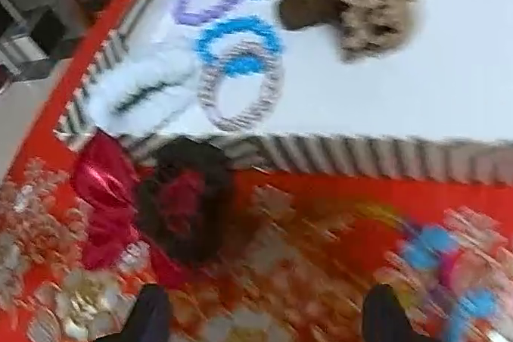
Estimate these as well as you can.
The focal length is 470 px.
The way the dark red satin bow must go, vertically in the frame, to land at the white fluffy scrunchie is up.
To sit at the horizontal centre of the frame, the white fluffy scrunchie should move right.
